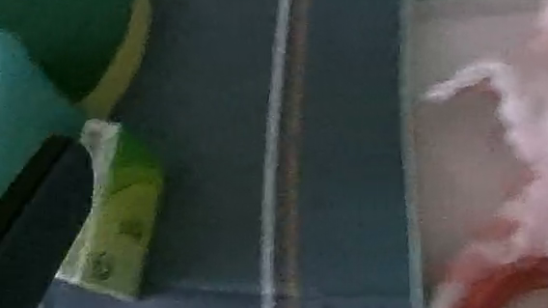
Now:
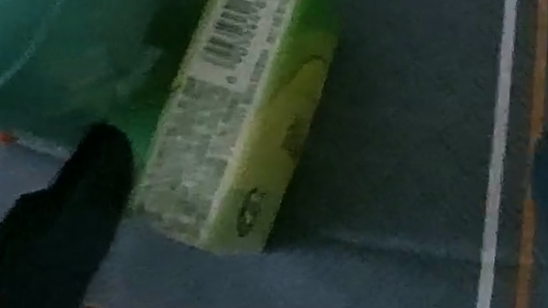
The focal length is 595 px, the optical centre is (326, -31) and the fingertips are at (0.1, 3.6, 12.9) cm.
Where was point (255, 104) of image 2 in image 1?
[96, 209]
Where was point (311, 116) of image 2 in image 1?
[152, 215]
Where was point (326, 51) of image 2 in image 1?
[152, 177]
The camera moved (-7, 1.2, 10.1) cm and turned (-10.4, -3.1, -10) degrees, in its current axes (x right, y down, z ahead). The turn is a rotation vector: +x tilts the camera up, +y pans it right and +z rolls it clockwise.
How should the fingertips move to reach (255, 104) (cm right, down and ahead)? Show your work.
In image 1: (96, 209)
Lens distortion: too large to triangulate
Depth ≈ 10.9 cm
Right of the camera = (x - centre x) · depth / focal length = (255 - 326) · 10.9 / 595 = -1.3 cm
Down from the camera = (y - centre y) · depth / focal length = (104 - (-31)) · 10.9 / 595 = 2.5 cm
Offset = (right, down, depth) - fingertips = (-1.3, 2.5, 10.9) - (0.1, 3.6, 12.9) = (-1.4, -1.1, -2.0) cm
If I closed now, would that point be between the fingertips? maybe
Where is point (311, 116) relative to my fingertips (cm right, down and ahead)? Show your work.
In image 1: (152, 215)
Lens distortion: too large to triangulate
Depth ≈ 14.1 cm
Right of the camera = (x - centre x) · depth / focal length = (311 - 326) · 14.1 / 595 = -0.4 cm
Down from the camera = (y - centre y) · depth / focal length = (116 - (-31)) · 14.1 / 595 = 3.5 cm
Offset = (right, down, depth) - fingertips = (-0.4, 3.5, 14.1) - (0.1, 3.6, 12.9) = (-0.5, -0.1, 1.2) cm
If I closed now, would that point be between the fingertips? maybe
